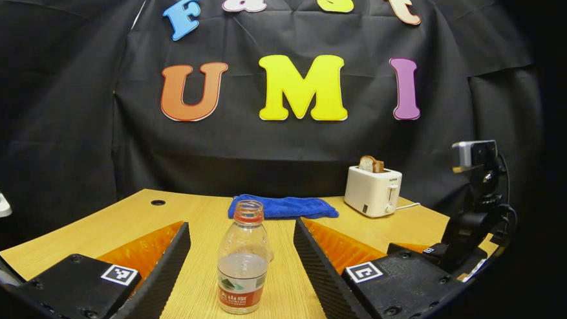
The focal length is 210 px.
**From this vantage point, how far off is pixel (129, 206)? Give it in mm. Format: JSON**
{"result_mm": 528}

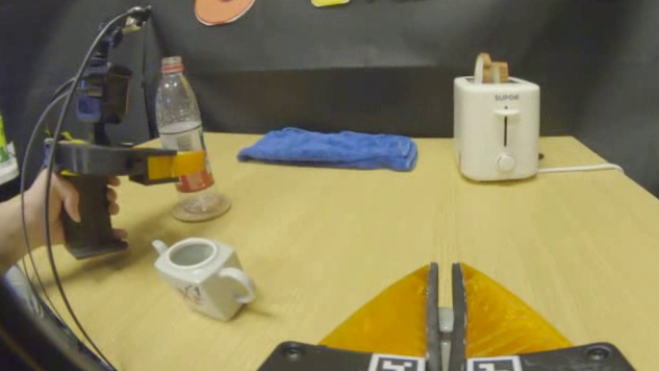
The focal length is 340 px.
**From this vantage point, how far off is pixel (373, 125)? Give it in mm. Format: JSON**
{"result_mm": 758}

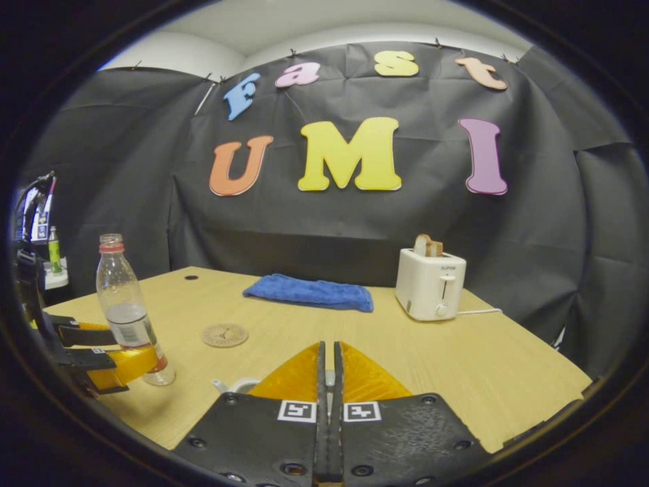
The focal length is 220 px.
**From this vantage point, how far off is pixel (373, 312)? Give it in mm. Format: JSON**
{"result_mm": 507}

